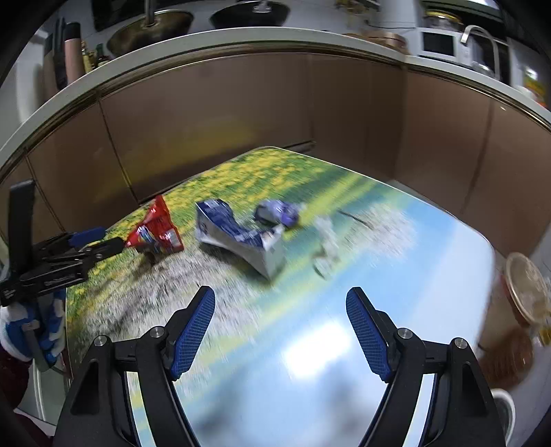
How far is pixel x=186, y=136 to the crushed carton at x=241, y=237? Use centimetres. No need to be exact. The straight-line distance between pixel x=186, y=136 and the crushed carton at x=241, y=237 is 38 centimetres.
Not the pixel distance, the real one: how far is pixel x=296, y=328 from pixel x=306, y=283? Use centimetres. No need to be exact. The distance separating pixel x=296, y=328 and pixel x=306, y=283 is roughly 5 centimetres.
From the camera, how far is pixel x=377, y=78? Use centimetres. No need to be exact. From the viewpoint of this photo, pixel x=377, y=78 is 61 centimetres away.
Is pixel x=186, y=136 nearer the camera than pixel x=306, y=283 is? Reply YES or NO. NO.
Which one's further back, pixel x=308, y=241 or pixel x=296, y=328? Measured from the camera, the farther of pixel x=308, y=241 and pixel x=296, y=328 is pixel x=308, y=241.
Estimate the distance between the camera and the crushed carton at x=241, y=237. Use centimetres. No need to be exact. Seen from the camera, the crushed carton at x=241, y=237 lies at a depth of 23 centimetres.
At what distance from the camera does pixel x=280, y=205 appear? Use centimetres. No need to be exact. From the lens, pixel x=280, y=205 is about 28 centimetres away.
